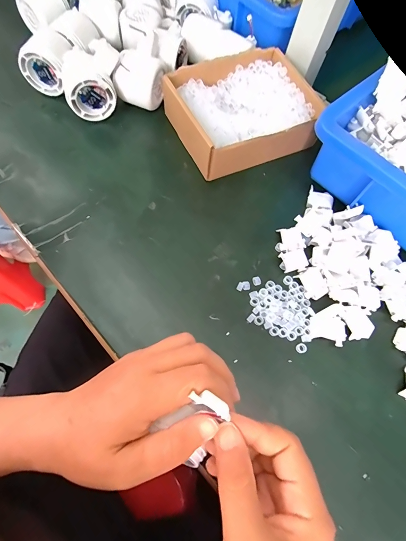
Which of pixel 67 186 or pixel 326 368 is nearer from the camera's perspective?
pixel 326 368

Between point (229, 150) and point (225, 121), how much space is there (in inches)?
2.45

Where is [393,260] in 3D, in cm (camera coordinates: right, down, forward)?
(20.7, -1.1, 32.0)

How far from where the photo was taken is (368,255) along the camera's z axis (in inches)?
12.43

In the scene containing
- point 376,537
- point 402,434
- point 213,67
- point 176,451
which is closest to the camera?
point 176,451

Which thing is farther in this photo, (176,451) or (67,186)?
(67,186)

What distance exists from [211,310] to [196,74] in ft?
0.989

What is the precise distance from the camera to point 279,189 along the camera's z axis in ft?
1.188

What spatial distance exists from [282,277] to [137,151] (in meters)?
0.243

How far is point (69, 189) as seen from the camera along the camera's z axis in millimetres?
341

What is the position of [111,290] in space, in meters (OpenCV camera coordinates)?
(-0.091, 0.020, 0.295)

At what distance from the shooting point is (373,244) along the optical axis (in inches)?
12.47

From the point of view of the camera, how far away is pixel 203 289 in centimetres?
30.5

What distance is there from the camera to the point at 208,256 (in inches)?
12.62

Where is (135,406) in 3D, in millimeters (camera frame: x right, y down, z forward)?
(-41, 83, 181)

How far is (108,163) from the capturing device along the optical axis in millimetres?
373

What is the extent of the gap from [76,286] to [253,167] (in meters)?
0.255

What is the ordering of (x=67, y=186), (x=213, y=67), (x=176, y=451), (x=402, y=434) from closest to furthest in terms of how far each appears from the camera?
(x=176, y=451)
(x=402, y=434)
(x=67, y=186)
(x=213, y=67)

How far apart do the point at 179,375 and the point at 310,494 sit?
0.100m

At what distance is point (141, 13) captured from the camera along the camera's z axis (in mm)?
410

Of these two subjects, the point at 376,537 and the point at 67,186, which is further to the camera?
the point at 67,186

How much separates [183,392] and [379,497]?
200 mm

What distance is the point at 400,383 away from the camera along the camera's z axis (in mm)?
279
